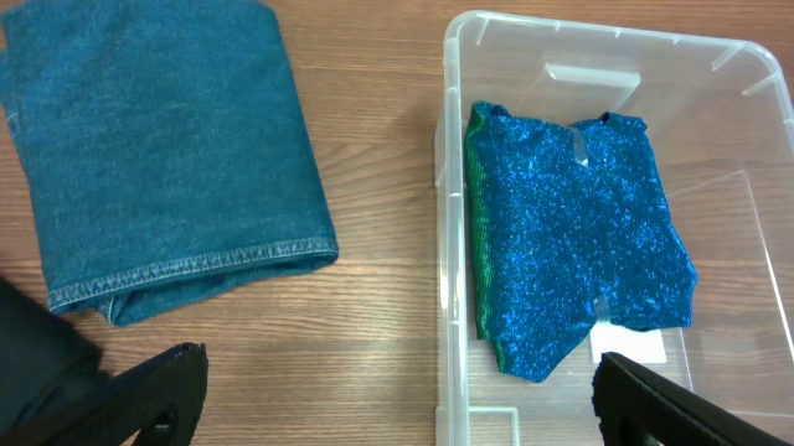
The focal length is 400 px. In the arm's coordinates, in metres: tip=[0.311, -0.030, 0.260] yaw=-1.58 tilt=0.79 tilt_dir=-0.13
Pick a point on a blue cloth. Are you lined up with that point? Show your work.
Blue cloth: pixel (155, 118)
Spot straight below the gripper: (358, 360)
Error right in the picture ≈ -0.179 m
Error up in the picture ≈ 0.190 m
Picture right, in the arm's axes = (cos(yaw), sin(yaw)) = (cos(-1.58), sin(-1.58)) = (-0.009, -1.000)
Picture up, in the arm's axes = (-sin(yaw), cos(yaw)) = (1.000, -0.009)
Move = error right × picture right + error up × picture up = -0.179 × (-0.009, -1.000) + 0.190 × (1.000, -0.009) = (0.192, 0.177) m
Goal = tip + move = (0.311, -0.030) + (0.192, 0.177) = (0.503, 0.147) m
Length of the move = √(0.192² + 0.177²) = 0.261 m
Lined up (within 0.02 m)? 0.261 ≥ 0.02, so no
